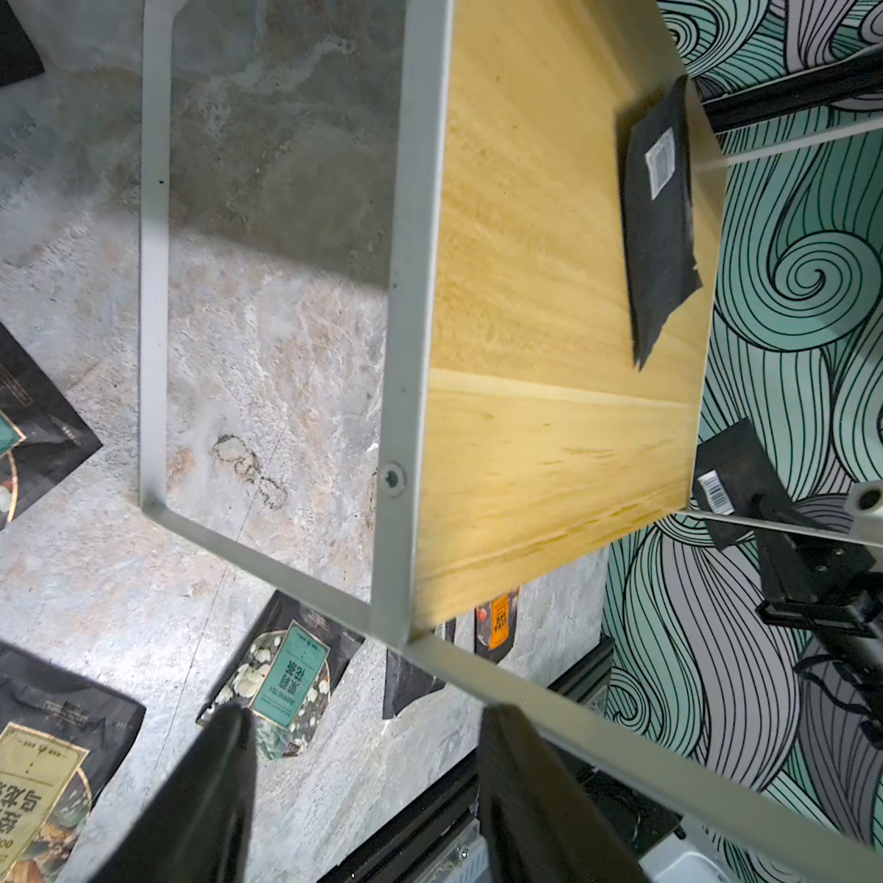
How far is the barcode at 713,488 from the end effector fingertips?
0.447 m
